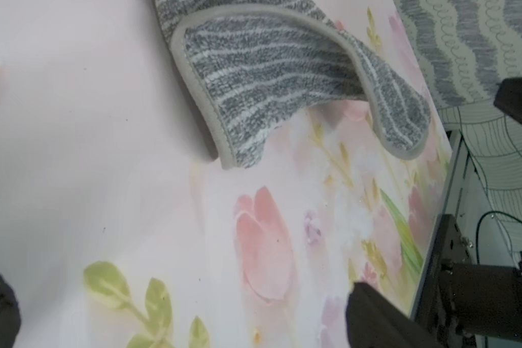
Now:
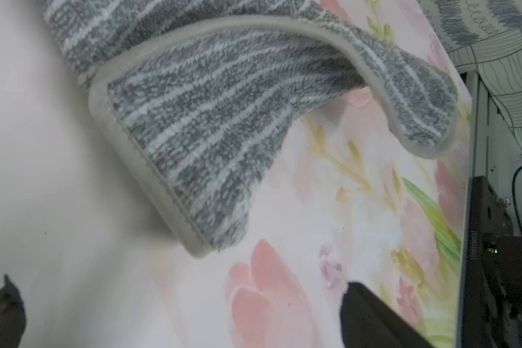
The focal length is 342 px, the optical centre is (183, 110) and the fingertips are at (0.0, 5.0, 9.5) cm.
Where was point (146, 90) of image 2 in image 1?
[208, 42]
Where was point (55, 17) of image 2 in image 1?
out of view
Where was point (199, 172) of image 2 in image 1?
[237, 103]
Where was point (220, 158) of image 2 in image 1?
[252, 99]
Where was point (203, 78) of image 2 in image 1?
[244, 49]
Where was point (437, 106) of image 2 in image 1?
[413, 121]
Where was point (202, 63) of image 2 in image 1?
[245, 38]
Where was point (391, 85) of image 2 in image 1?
[379, 93]
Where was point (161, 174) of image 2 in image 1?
[211, 98]
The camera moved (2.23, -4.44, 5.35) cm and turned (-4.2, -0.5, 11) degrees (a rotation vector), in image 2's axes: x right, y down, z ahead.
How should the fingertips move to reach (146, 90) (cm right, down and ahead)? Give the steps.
Same point in image 1: (208, 42)
Lens distortion: small
Corrected for the turn = (208, 42) rotated by (4.2, 0.5, -11) degrees = (195, 12)
Disparity in y = 12 − 90 = -78 px
Pixels from centre = 12 − 110 = -98 px
Depth = (focal length × move down − pixels from centre × move ahead) / disparity = (342 × (-4.44) − (-98) × 5.35) / (-78) = (-1518.48 − (-524.3)) / (-78) = -994.18 / (-78) = 12.7 cm
Right of the camera = (x − centre x) × depth / focal length = (146 − 183) × 12.7 / 342 = -1.4 cm
Down from the camera = (y − centre y) × depth / focal length = (90 − 110) × 12.7 / 342 = -0.7 cm
From the fingertips = (right, down, depth) − fingertips = (-1.4, -0.7, 12.7) − (0.0, 5.0, 9.5) = (-1.4, -5.7, 3.2) cm
Between the fingers? no
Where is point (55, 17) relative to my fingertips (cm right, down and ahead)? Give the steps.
Same point in image 1: out of view, so can't triangulate
Estimated depth ≈ 12.5 cm
Right of the camera ≈ -4.7 cm
Down from the camera ≈ -3.2 cm
From the fingertips = (right, down, depth) − fingertips = (-4.7, -3.2, 12.5) − (0.0, 5.0, 9.5) = (-4.7, -8.2, 3.0) cm
Between the fingers? no
